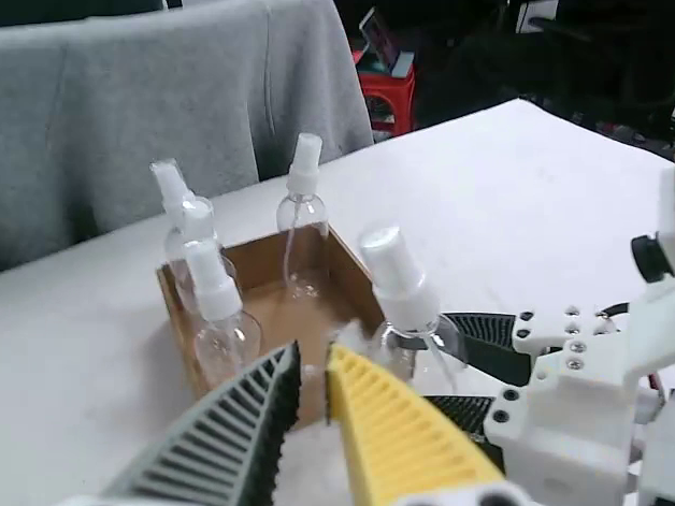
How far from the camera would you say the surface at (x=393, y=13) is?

approx. 75.4 inches

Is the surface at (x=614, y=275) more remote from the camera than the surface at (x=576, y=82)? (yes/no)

no

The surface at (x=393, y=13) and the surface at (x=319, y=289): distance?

approx. 70.4 inches

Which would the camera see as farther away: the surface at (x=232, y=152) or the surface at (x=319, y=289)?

the surface at (x=232, y=152)

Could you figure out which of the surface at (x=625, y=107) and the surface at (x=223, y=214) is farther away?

the surface at (x=625, y=107)

